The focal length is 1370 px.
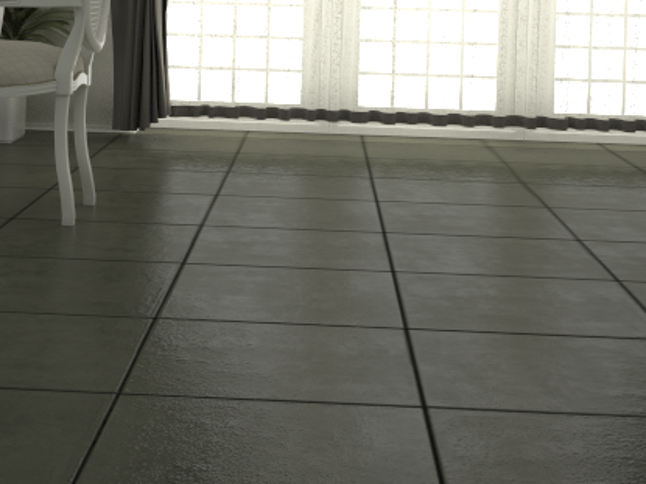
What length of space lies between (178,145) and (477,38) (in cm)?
155

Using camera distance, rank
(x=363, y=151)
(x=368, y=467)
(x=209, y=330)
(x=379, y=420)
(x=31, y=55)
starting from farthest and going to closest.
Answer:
(x=363, y=151) → (x=31, y=55) → (x=209, y=330) → (x=379, y=420) → (x=368, y=467)

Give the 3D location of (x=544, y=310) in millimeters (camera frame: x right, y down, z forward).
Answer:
(546, 161, 3543)

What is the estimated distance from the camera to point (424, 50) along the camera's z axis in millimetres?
6784

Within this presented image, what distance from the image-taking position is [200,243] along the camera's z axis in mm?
4195

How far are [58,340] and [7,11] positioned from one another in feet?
11.9

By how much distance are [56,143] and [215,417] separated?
1967mm

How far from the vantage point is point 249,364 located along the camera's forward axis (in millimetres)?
2962

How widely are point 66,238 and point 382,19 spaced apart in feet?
9.84

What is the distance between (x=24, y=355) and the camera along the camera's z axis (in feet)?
9.69

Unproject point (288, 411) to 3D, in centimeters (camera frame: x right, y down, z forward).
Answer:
(-7, 31, 267)

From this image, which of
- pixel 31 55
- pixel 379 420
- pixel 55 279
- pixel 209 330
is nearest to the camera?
pixel 379 420

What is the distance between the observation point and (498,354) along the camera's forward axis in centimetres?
313

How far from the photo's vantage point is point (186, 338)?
3.14 meters

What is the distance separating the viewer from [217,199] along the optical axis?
498 centimetres

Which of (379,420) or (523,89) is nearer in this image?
(379,420)

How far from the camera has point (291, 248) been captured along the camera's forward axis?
418 cm

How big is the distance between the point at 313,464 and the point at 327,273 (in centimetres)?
148

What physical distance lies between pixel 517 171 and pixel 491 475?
3693mm

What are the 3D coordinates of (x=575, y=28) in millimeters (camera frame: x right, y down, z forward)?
(1246, -1044, 6781)

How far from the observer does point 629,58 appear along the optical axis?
265 inches

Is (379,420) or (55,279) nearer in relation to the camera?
(379,420)

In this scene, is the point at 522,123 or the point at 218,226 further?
the point at 522,123
